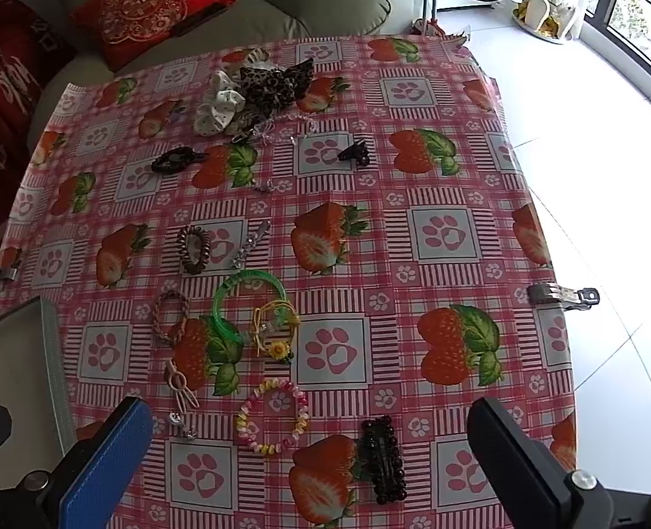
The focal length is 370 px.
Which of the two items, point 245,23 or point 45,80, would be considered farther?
point 45,80

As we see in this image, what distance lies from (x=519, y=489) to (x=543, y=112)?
1640 mm

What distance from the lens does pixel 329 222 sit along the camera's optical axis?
0.406 meters

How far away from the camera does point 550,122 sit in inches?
49.23

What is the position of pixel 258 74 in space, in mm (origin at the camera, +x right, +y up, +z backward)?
(-92, 272, -478)

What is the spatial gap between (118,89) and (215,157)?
341mm

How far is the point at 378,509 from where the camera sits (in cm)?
27.7

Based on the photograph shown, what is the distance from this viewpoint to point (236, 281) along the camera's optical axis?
383 mm

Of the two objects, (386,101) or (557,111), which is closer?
(386,101)

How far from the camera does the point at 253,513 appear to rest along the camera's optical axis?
0.924 feet

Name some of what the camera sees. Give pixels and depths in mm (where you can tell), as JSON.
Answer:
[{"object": "pastel bead bracelet", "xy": [273, 418]}, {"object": "black beaded clip", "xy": [385, 460], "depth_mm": 291}]

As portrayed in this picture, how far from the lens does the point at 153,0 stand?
0.809 metres

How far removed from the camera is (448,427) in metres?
0.307

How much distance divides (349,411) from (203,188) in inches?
12.34

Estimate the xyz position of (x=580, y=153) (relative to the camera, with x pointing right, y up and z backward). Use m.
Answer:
(1.003, 0.458, -1.178)

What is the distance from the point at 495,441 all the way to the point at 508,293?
0.311m

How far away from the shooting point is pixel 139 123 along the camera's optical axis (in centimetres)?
52.7

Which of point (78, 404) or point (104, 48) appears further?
point (104, 48)
